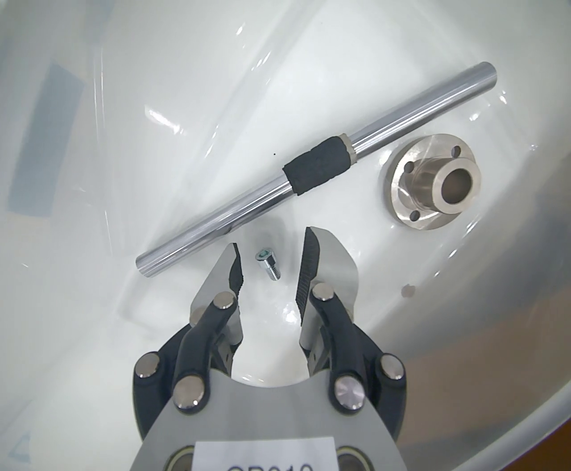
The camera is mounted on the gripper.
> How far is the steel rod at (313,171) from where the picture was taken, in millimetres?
Somewhere near 119 mm.
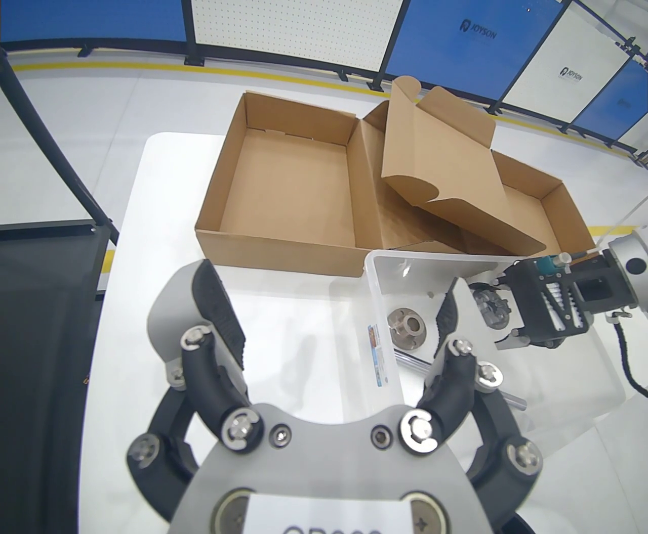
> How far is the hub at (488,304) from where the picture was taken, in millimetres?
Somewhere near 326 mm.
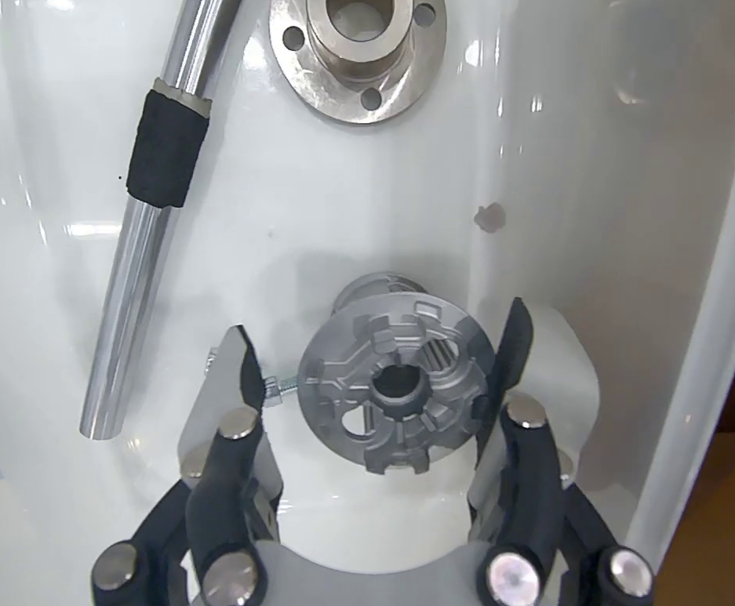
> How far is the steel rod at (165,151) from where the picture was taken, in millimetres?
Somewhere near 125 mm.
